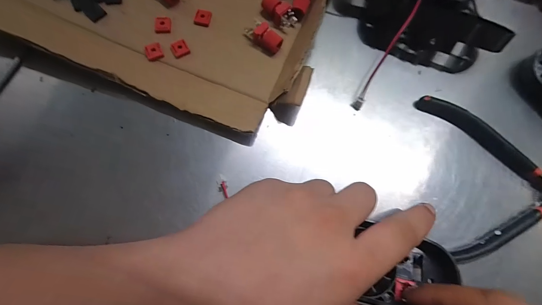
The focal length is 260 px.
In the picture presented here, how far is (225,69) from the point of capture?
0.225 meters

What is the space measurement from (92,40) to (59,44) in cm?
2.3

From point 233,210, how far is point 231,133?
8.3 centimetres

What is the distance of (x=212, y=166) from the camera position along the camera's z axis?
46.0cm

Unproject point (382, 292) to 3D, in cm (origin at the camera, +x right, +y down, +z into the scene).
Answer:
(6.6, 8.3, 15.8)

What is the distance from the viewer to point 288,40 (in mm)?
234

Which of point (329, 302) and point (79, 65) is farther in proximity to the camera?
point (79, 65)

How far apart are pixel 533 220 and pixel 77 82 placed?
0.369 metres

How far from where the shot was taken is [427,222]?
0.549ft

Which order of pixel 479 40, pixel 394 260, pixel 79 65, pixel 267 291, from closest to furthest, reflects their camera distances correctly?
1. pixel 267 291
2. pixel 394 260
3. pixel 79 65
4. pixel 479 40

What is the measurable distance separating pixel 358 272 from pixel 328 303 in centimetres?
2.0

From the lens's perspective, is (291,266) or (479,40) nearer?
(291,266)

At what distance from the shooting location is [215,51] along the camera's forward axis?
22.8cm

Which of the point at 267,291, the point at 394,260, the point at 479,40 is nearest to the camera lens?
the point at 267,291

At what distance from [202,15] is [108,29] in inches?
3.13

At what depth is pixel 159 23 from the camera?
0.226 m

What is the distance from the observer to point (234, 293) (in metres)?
0.121

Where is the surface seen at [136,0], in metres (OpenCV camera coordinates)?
(-0.118, -0.134, 0.233)

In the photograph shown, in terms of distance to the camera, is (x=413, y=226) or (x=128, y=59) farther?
(x=128, y=59)

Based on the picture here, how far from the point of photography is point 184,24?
0.230 m

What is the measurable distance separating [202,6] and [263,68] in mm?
80

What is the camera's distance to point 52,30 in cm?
21.4

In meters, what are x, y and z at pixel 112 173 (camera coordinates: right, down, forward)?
(-0.244, 0.032, 0.409)
